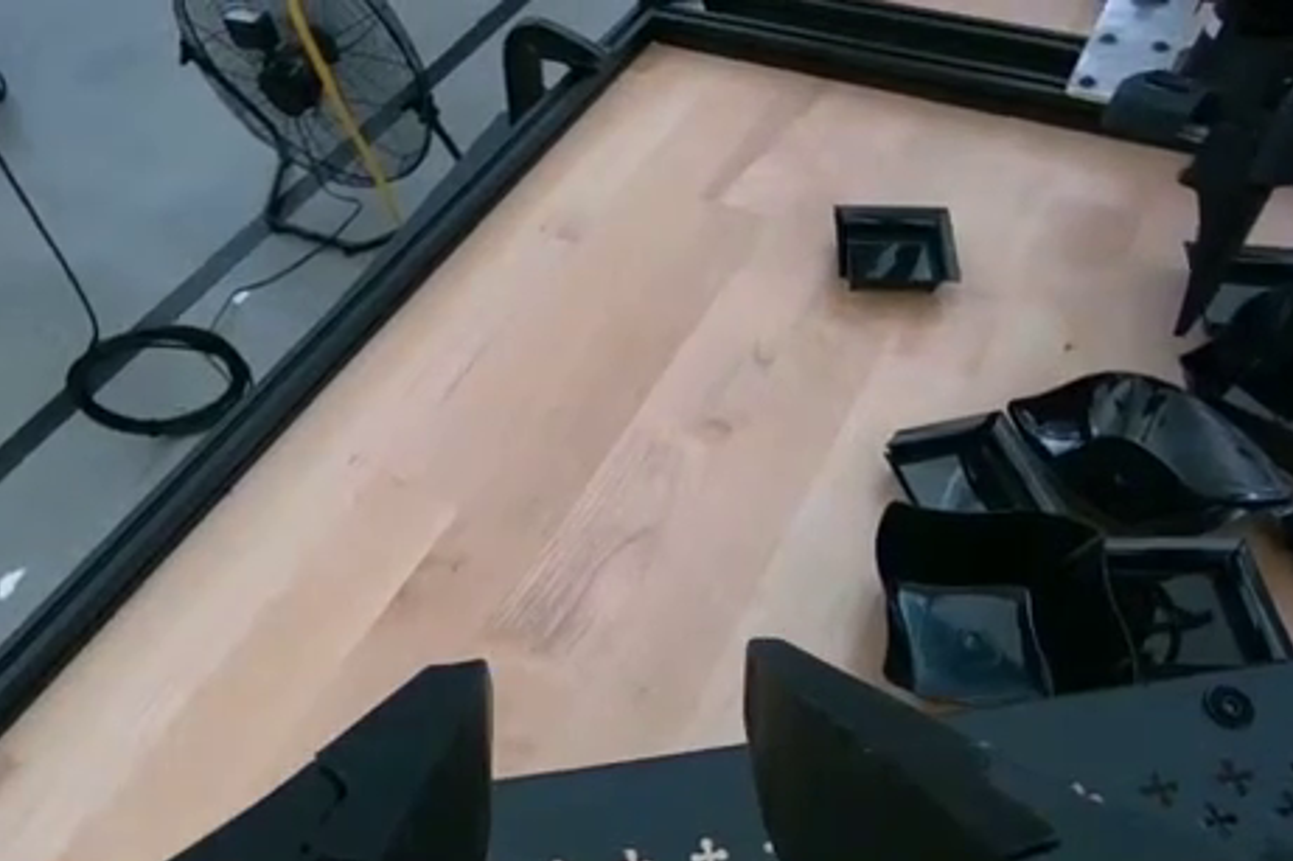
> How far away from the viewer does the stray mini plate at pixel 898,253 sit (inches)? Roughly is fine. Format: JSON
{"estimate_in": 20}
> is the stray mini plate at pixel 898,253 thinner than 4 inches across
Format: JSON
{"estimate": true}
